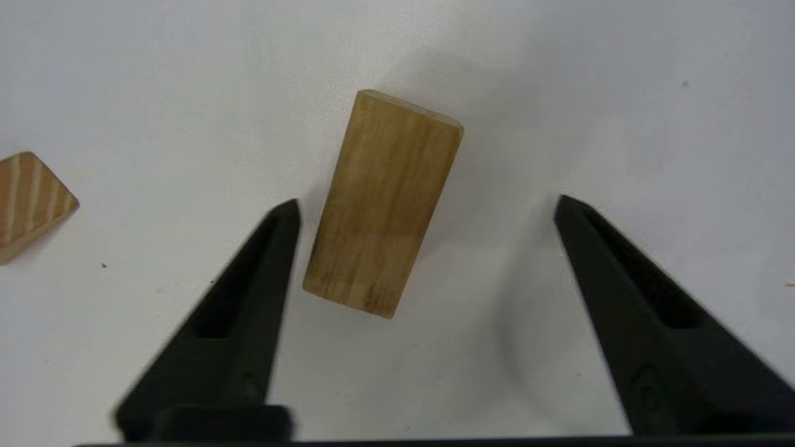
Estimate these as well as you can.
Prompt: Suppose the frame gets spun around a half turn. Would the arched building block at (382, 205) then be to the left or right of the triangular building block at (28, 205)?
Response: left

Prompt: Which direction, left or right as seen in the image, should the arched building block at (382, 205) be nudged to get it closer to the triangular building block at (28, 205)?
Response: left

